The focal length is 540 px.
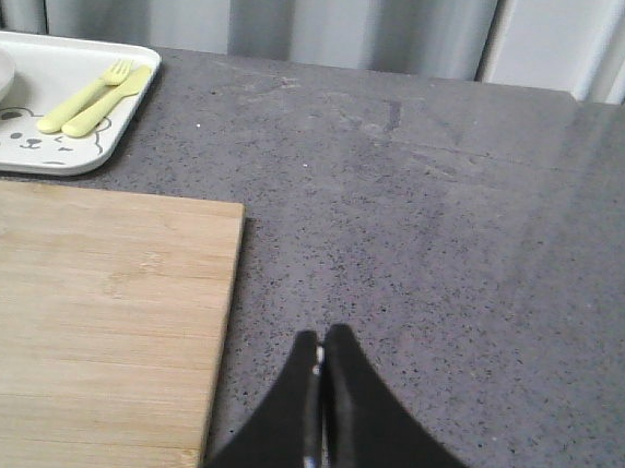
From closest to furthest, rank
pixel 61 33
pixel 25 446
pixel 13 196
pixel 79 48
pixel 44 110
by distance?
pixel 25 446
pixel 13 196
pixel 44 110
pixel 79 48
pixel 61 33

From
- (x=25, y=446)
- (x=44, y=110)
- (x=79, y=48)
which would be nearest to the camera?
(x=25, y=446)

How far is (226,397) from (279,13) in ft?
1.709

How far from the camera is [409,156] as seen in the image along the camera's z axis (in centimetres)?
52.4

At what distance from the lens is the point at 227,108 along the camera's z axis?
56.1 cm

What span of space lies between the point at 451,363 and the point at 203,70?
459mm

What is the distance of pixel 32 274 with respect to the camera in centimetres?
32.5

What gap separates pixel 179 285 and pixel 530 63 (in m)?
0.557

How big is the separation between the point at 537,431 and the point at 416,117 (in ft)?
1.246

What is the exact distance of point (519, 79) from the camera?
69.2cm

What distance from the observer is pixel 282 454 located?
2.75 inches

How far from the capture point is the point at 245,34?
2.246ft

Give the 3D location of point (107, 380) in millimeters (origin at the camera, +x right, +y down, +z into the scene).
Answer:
(-103, 73, 275)

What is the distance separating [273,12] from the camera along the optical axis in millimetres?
666

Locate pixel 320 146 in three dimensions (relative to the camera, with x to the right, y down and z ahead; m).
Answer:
(0.008, -0.085, 0.521)

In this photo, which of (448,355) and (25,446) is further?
(448,355)

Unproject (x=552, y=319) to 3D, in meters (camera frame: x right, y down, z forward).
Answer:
(0.163, 0.058, 0.368)

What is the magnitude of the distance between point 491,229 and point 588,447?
190 mm

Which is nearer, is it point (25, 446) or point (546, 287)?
point (25, 446)

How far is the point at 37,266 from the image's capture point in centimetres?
33.0

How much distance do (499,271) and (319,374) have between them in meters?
0.336

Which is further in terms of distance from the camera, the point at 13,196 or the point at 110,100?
the point at 110,100

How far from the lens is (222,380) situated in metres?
0.300
